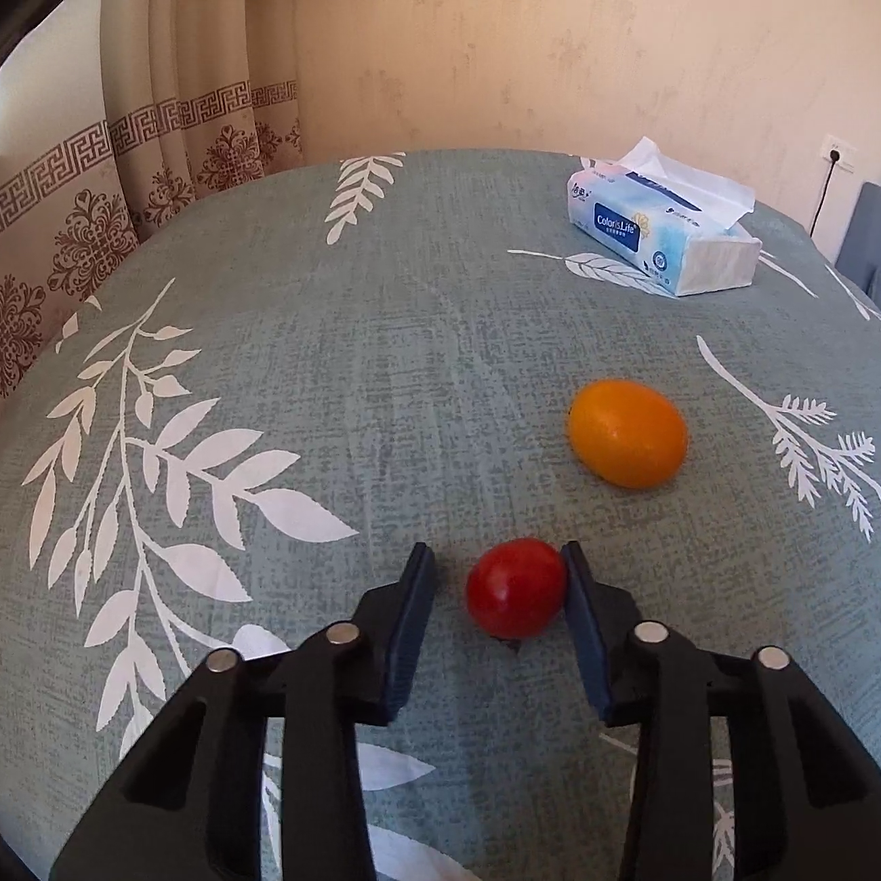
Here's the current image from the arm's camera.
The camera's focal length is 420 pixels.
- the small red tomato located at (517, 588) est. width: 3.0 cm
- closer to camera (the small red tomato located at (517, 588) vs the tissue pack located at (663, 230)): the small red tomato
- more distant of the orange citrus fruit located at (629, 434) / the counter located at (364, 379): the counter
